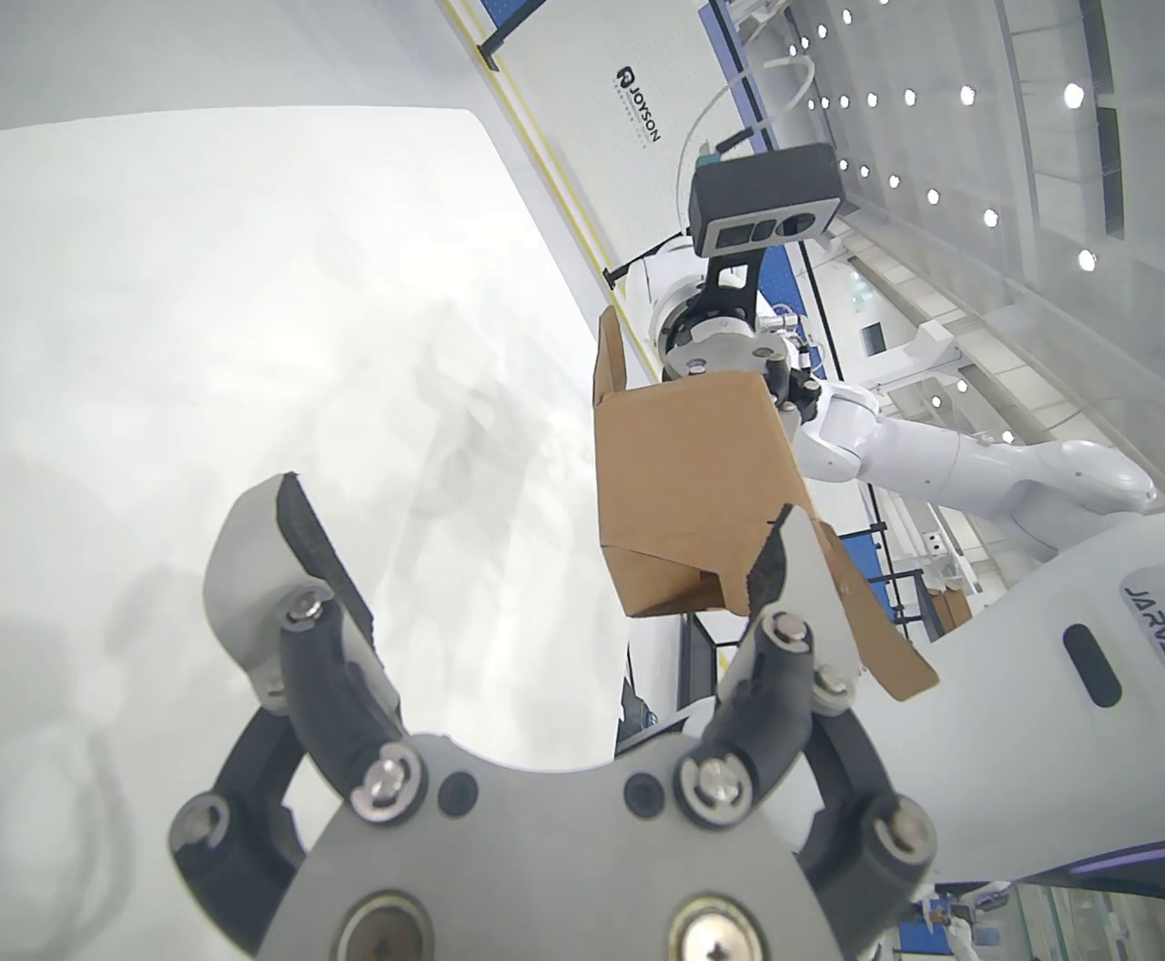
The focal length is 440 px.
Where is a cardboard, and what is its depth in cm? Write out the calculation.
Location: (693, 459)
Opposite edges: (616, 587), (802, 478)
Span in pixels = sqrt((802 - 616)^2 + (587 - 478)^2) = 216 px
True span ≈ 9.2 cm
Distance from the camera = focal length * true span / span in pixels = 440 * 9.2 / 216 = 18.7 cm
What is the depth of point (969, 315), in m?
4.620
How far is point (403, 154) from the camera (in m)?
0.400
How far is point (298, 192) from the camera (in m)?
0.285
